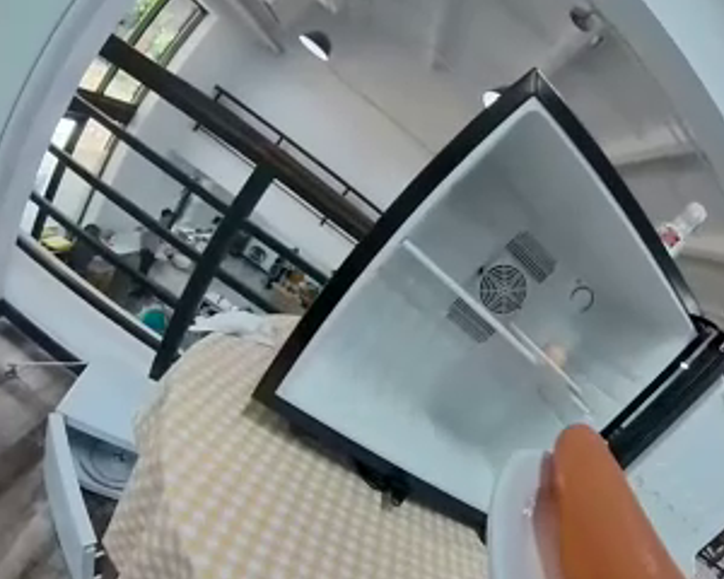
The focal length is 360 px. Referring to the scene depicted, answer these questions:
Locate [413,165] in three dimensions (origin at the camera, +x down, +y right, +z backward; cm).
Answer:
(-160.6, 59.0, -488.6)

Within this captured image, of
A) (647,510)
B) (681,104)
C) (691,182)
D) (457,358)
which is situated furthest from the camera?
(691,182)

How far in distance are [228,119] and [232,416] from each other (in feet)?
3.265

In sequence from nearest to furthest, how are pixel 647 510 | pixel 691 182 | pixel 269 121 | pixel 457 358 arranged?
1. pixel 647 510
2. pixel 457 358
3. pixel 691 182
4. pixel 269 121

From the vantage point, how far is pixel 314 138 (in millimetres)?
4994

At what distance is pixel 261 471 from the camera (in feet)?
1.273

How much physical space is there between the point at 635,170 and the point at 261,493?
460.8 cm

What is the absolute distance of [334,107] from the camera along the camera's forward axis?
4.906 metres

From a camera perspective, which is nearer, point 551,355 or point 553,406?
point 551,355

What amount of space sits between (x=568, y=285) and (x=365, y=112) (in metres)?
4.857

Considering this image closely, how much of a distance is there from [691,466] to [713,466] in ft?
0.175

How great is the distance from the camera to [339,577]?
0.976 feet

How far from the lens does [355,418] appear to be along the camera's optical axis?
1.533 feet

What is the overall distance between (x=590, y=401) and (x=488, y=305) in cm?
23.0

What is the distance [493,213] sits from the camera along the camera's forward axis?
56.6 centimetres

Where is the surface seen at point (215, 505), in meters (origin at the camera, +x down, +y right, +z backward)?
(0.187, -0.152, -0.320)

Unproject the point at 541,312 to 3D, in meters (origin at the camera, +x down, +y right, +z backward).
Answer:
(0.027, 0.302, -0.583)

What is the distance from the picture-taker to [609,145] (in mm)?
3605

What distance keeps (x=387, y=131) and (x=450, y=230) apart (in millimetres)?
4709

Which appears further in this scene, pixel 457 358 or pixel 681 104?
pixel 681 104

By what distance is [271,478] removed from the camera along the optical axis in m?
0.385

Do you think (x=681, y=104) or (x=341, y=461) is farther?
(x=681, y=104)

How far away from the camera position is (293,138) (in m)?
5.019
